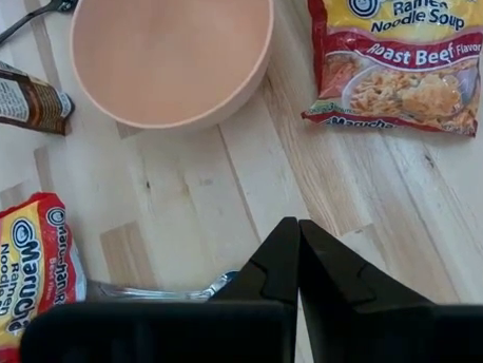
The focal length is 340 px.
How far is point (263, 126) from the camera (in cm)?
29.0
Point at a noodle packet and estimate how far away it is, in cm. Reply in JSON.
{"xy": [399, 32], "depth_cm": 22.5}
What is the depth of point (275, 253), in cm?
7.7
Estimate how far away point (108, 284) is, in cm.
28.9
